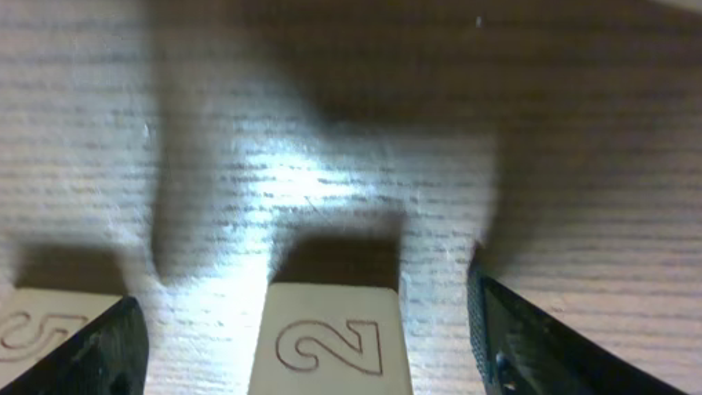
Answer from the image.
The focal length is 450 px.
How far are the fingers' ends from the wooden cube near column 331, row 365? about 1.3cm
